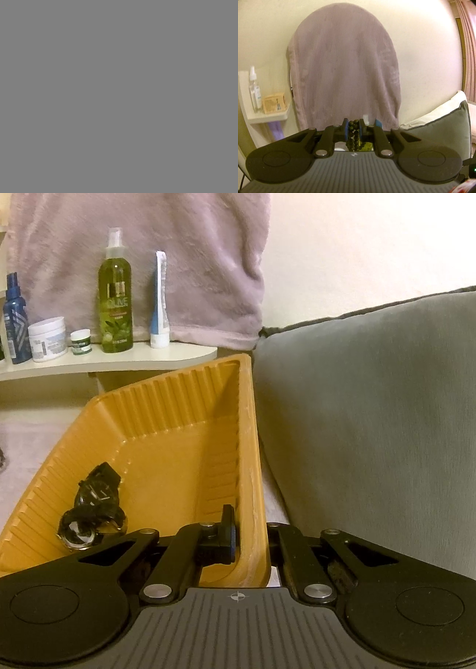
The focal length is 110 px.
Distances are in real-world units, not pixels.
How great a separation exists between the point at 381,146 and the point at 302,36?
0.326m

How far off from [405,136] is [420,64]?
2.044ft

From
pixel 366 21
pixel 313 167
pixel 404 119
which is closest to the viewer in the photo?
pixel 313 167

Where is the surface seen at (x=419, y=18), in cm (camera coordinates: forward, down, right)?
(47.7, -46.7, 40.1)

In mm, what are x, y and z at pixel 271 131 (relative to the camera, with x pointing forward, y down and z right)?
(231, 106, -232)

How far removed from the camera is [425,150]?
0.173ft

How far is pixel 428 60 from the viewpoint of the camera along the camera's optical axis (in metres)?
0.580

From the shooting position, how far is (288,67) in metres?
0.271

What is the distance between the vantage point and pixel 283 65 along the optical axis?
265 millimetres

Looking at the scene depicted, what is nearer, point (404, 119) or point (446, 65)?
point (404, 119)

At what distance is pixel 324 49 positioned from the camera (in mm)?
299

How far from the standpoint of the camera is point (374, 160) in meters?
0.053

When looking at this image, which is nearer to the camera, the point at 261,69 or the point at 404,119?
the point at 261,69

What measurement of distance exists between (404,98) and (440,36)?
68.1 cm

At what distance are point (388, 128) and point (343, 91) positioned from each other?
282 millimetres

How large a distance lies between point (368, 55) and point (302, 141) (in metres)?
0.351

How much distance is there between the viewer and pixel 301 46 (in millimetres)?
269

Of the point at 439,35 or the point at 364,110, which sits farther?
the point at 439,35

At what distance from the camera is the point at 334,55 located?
0.317 meters

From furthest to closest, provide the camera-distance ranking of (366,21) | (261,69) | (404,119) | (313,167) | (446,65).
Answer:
1. (446,65)
2. (404,119)
3. (366,21)
4. (261,69)
5. (313,167)

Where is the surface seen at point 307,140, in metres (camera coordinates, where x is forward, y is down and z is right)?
(0.069, 0.034, -0.034)

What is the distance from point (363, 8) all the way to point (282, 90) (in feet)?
1.322

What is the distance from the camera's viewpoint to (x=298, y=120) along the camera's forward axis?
0.311 m
